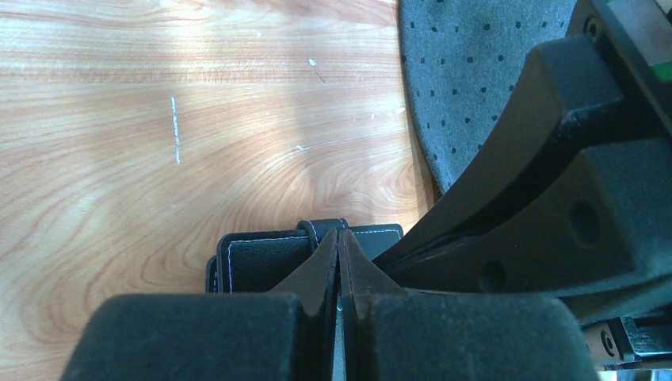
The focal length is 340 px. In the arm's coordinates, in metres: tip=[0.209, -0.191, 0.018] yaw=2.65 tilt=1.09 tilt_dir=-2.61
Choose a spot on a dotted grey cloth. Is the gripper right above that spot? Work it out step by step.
Dotted grey cloth: pixel (467, 39)
Going straight down, the gripper lands at: (340, 236)
Gap right in the image: about 0.119 m
Gap up in the image: about 0.124 m
Image right, in the arm's axes = (cos(yaw), sin(yaw)) = (cos(2.65), sin(2.65)) = (-0.882, 0.472)
Image up, in the arm's axes = (-sin(yaw), cos(yaw)) = (-0.472, -0.882)
Move = gap right * image right + gap up * image up = 0.119 * (-0.882, 0.472) + 0.124 * (-0.472, -0.882) = (-0.163, -0.053) m
Target = tip + move = (0.209, -0.191) + (-0.163, -0.053) = (0.046, -0.244) m
Length of the move = sqrt((-0.163)^2 + (-0.053)^2) = 0.171 m
Lined up (within 0.02 m)? 0.171 >= 0.02, so no
